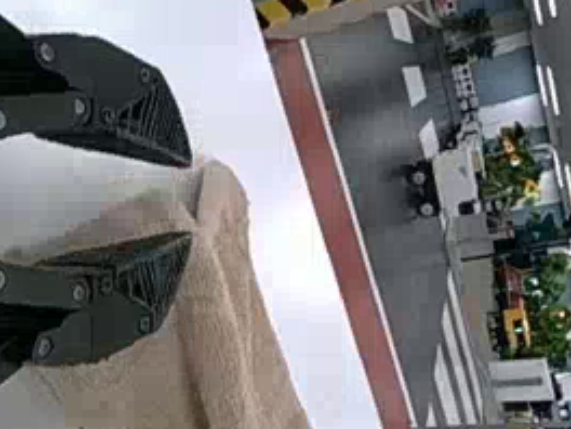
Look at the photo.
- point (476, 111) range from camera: 14.03m
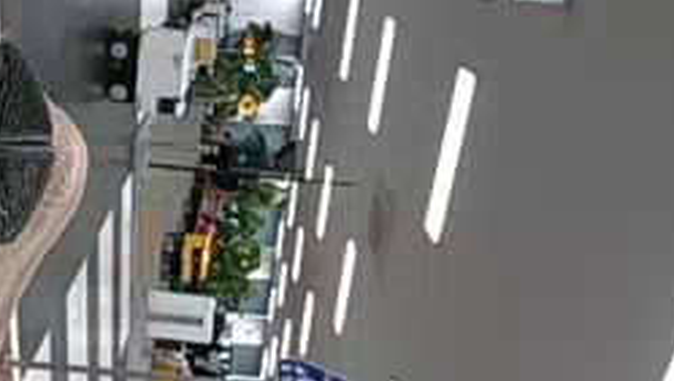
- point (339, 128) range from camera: 8.77m
